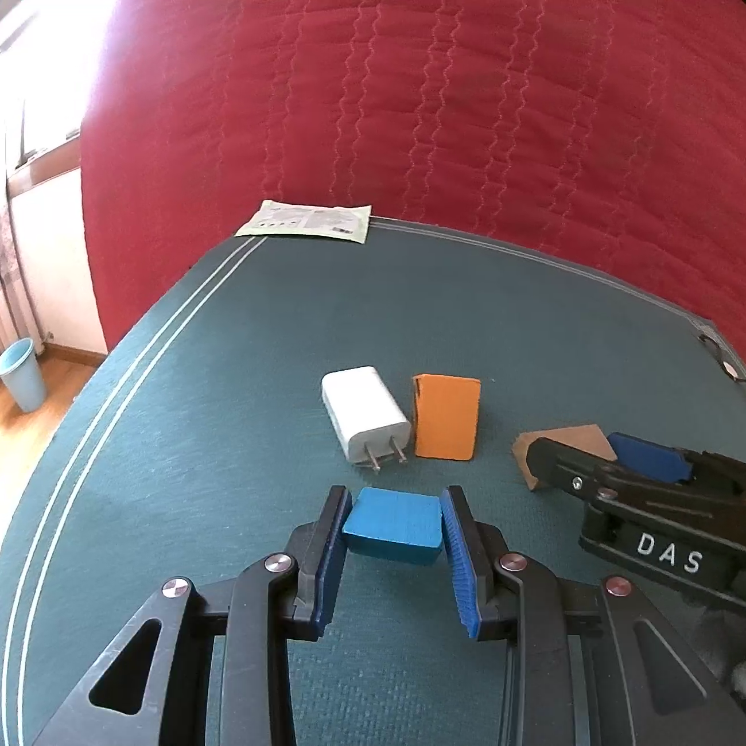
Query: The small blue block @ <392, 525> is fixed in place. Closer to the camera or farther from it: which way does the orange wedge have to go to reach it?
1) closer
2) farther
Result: 1
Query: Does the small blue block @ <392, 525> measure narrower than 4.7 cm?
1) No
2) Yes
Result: 2
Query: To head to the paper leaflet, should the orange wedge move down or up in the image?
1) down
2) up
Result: 2
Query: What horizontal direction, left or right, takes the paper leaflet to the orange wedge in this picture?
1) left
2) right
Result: 2
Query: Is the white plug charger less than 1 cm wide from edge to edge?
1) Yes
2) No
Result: 2
